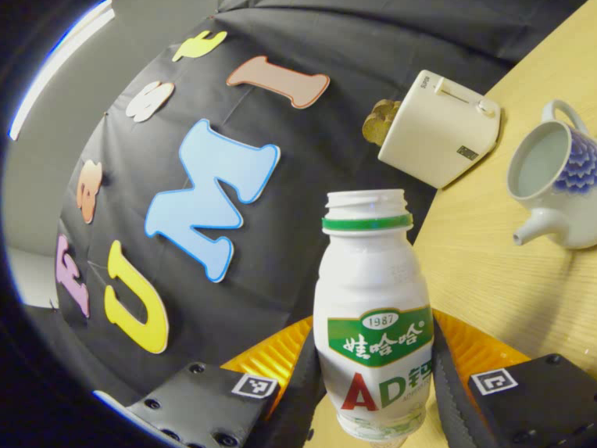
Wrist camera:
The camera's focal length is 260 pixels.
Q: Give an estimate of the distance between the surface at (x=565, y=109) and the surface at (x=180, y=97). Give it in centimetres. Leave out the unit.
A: 93.3
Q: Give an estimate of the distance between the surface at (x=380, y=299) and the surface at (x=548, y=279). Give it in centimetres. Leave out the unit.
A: 13.0
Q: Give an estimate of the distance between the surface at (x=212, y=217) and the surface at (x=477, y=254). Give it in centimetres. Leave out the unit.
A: 55.4
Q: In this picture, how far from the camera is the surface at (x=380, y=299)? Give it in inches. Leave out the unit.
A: 3.5
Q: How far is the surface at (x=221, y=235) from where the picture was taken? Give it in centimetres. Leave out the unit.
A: 58.8
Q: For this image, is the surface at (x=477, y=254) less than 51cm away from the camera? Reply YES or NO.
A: YES.
